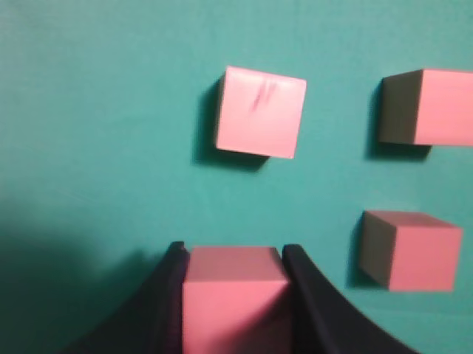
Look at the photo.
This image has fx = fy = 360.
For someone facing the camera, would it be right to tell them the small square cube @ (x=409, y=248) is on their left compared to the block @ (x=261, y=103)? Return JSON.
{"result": "yes"}

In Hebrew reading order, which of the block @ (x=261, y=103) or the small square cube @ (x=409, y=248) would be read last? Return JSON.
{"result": "the block"}

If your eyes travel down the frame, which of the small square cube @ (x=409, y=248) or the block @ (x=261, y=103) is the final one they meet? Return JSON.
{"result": "the small square cube"}

